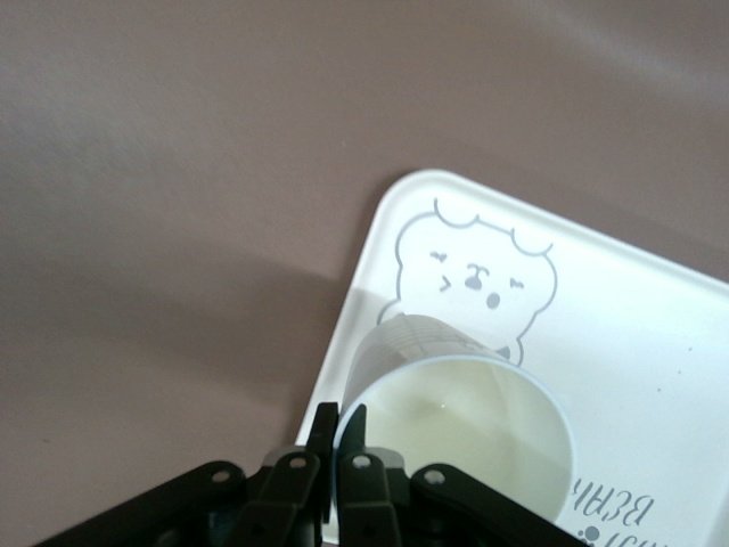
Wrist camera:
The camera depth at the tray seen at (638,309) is 0.28 meters.
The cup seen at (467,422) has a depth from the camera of 0.20 meters.
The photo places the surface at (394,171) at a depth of 0.25 meters.
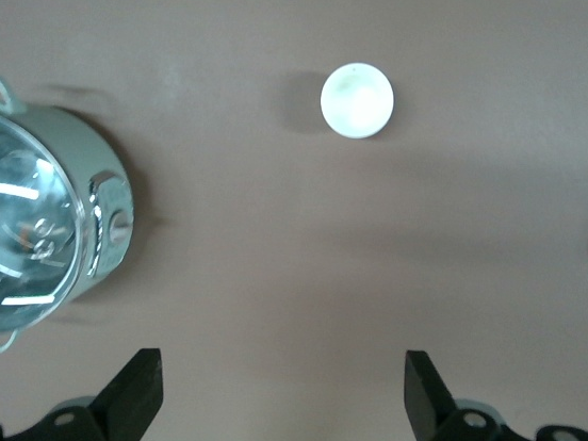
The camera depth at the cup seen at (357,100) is 0.46 meters.
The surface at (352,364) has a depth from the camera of 0.60 meters.
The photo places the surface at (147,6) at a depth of 0.50 meters.
